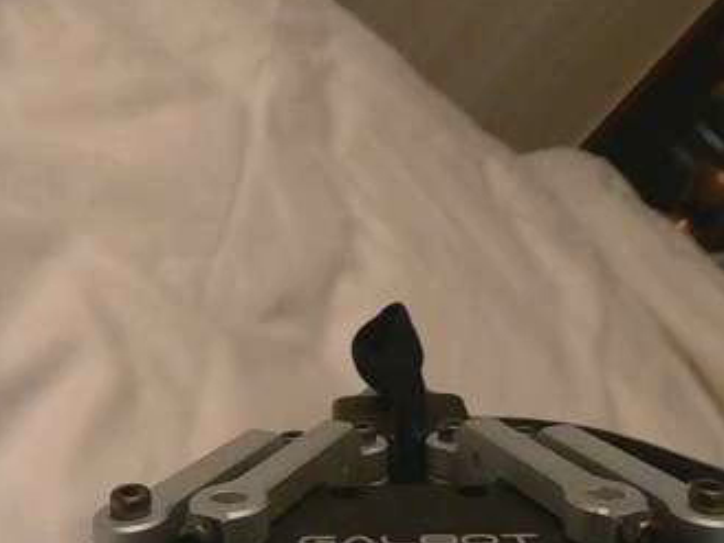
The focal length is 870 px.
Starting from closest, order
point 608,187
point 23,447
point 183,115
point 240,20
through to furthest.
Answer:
point 23,447
point 183,115
point 240,20
point 608,187

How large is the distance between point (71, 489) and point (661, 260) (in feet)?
3.928

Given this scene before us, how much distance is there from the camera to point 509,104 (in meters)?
3.644

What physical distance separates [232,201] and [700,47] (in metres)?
3.411

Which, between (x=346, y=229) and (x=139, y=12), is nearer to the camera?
(x=346, y=229)

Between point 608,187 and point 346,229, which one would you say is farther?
point 608,187

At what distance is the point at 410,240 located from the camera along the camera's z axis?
676mm

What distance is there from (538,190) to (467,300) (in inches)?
27.72

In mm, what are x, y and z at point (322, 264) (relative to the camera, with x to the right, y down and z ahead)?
(-24, -5, 524)

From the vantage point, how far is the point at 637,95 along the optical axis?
361.2cm

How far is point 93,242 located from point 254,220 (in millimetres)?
148

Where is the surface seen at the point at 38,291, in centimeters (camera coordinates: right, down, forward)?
(-11.2, 0.7, 30.0)

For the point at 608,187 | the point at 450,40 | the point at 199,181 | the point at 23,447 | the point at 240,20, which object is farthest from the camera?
the point at 450,40

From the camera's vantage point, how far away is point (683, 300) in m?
1.220

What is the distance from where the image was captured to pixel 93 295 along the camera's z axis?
0.321 metres

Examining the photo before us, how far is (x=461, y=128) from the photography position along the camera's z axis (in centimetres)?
132.6

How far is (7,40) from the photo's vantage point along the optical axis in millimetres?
452

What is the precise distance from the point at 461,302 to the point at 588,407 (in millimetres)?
127

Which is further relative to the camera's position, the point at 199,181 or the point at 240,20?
the point at 240,20

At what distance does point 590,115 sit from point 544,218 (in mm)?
2764

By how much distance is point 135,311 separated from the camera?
0.331m

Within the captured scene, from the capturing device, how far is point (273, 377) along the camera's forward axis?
380 mm

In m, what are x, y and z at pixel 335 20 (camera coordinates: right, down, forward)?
(-0.039, -0.375, 1.272)
